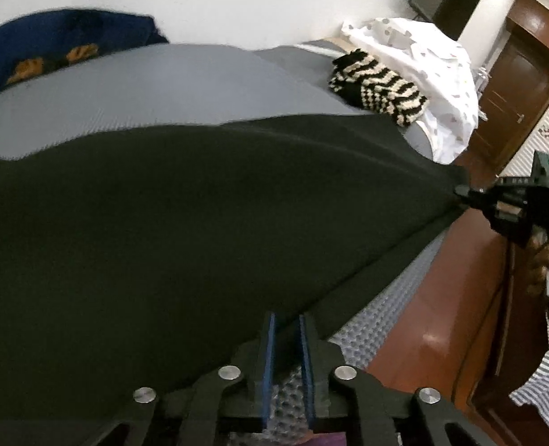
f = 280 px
What's the distance from my viewpoint to the spot at (421, 338) (centimeters)? Round it. Answer: 94 centimeters
How far is the spot at (366, 349) from where the picture was taken (centimeters)? Round it. Answer: 15 centimeters
What's the camera depth reading for the spot at (172, 234) (centimeters)? Round it. Answer: 15 centimeters
So is the spot at (306, 126) further from the camera than 14 centimeters, would you say? Yes or no? Answer: Yes
How far does the camera sit from the spot at (414, 199) (centimeters)? Round it. Answer: 25 centimeters
Is the spot at (518, 275) at a shallower depth than the spot at (203, 60)? Yes or no? Answer: No
